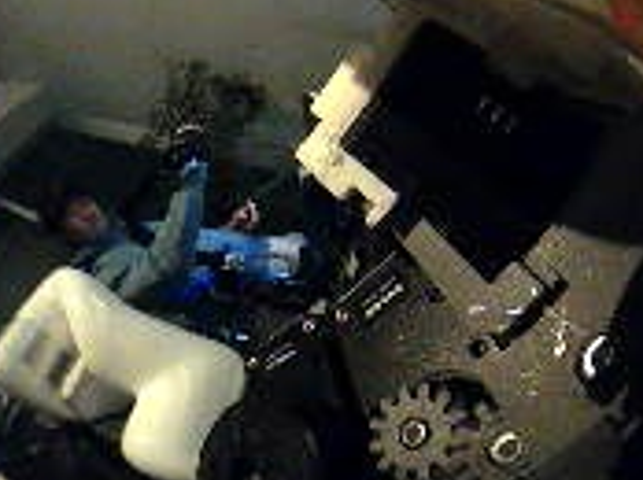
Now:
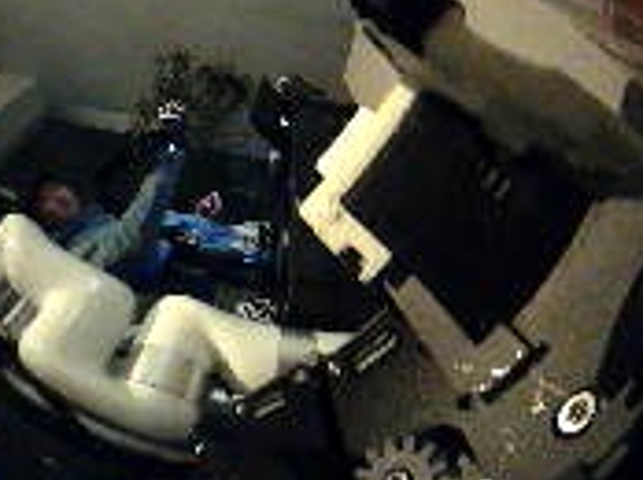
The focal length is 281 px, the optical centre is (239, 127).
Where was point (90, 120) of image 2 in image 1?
[99, 129]
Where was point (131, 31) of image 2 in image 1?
[144, 37]
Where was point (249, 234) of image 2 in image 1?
[289, 250]
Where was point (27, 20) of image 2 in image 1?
[34, 24]
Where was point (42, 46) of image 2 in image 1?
[49, 51]
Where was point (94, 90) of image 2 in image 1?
[103, 97]
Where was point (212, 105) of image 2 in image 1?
[232, 115]
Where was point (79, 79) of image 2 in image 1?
[88, 86]
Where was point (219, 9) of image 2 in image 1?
[239, 15]
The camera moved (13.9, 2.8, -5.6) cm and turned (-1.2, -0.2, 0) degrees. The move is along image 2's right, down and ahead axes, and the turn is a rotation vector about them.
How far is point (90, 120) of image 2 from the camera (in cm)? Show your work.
Same point in image 1: (99, 129)
Lens distortion: too large to triangulate
Depth by eye ≈ 285.5 cm
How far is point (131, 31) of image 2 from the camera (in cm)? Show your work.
Same point in image 1: (144, 37)
Lens distortion: too large to triangulate
Depth by eye ≈ 206.8 cm
